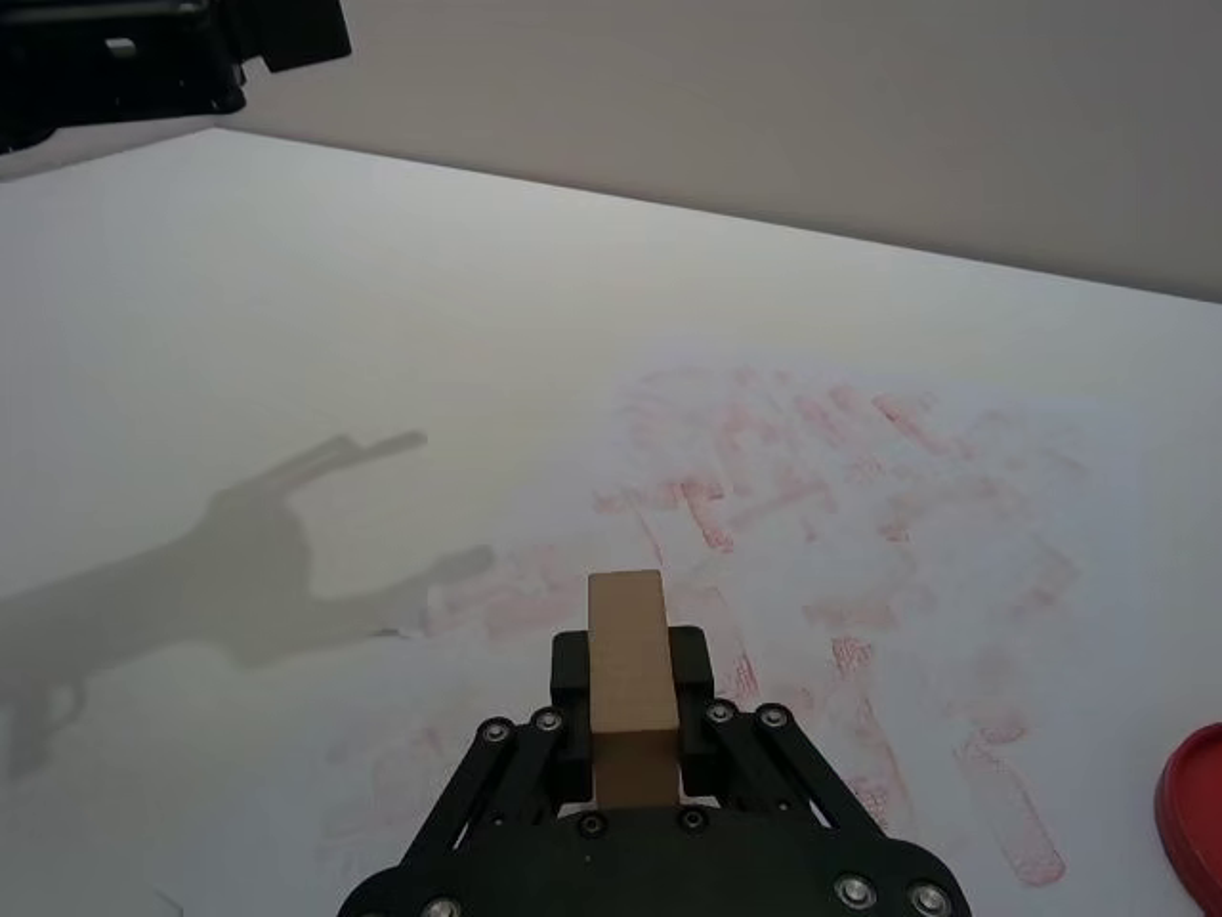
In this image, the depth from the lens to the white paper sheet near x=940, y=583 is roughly 24.0 cm.
